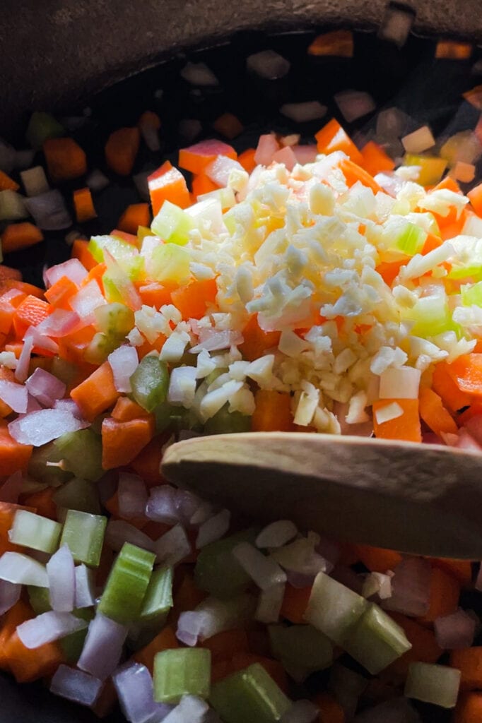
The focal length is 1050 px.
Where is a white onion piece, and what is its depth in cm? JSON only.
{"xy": [44, 426], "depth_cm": 20.1}
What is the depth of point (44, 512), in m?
0.20
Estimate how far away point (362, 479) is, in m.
0.18
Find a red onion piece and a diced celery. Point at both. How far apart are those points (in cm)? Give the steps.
Red onion piece: at (49, 628), depth: about 19.1 cm
Diced celery: at (126, 584), depth: about 19.0 cm
Difference in the image plane: about 1.7 cm
Depth difference = 19.1 - 19.0 = 0.1 cm
Distance = sqrt(difference in the image plane^2 + depth difference^2) = sqrt(1.7^2 + 0.1^2) = 1.7 cm
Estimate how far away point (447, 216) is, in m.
0.22
